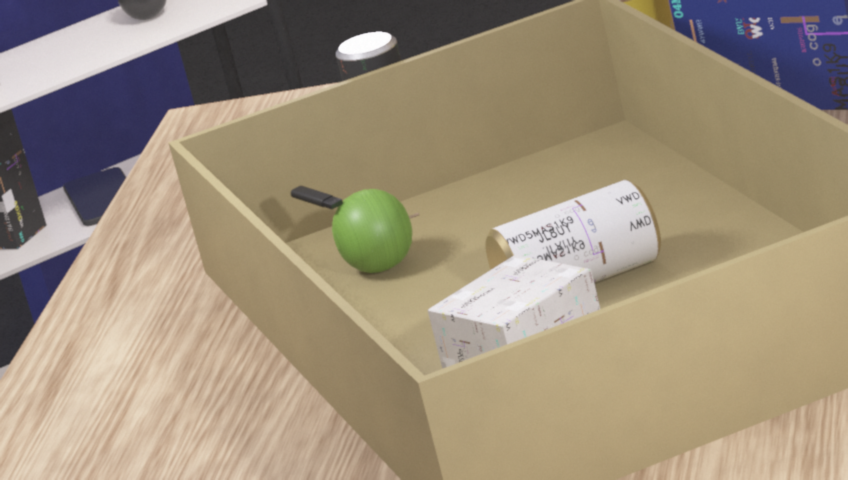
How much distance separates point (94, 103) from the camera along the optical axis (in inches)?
178.55

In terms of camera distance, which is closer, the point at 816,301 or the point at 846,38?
the point at 816,301

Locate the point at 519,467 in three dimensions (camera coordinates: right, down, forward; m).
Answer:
(0.064, 0.152, 2.041)

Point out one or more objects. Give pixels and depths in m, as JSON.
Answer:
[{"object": "USB stick", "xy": [315, 197], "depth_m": 2.474}]

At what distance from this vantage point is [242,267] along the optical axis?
2417 millimetres

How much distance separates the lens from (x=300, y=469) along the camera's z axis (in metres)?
2.19

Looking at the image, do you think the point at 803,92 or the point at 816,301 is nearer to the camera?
the point at 816,301

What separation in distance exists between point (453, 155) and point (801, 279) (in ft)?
1.96

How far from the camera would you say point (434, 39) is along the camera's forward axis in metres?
5.70

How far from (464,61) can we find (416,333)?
0.33m

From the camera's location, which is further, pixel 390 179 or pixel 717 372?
pixel 390 179

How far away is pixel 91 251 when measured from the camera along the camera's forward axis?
2.68 metres

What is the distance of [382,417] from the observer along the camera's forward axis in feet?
6.99

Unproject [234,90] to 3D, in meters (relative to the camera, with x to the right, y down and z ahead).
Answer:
(-0.237, -0.187, 3.825)

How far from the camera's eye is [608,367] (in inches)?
80.43

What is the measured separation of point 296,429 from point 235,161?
363mm

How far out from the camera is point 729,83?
2.40m

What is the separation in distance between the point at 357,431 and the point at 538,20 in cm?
52.5
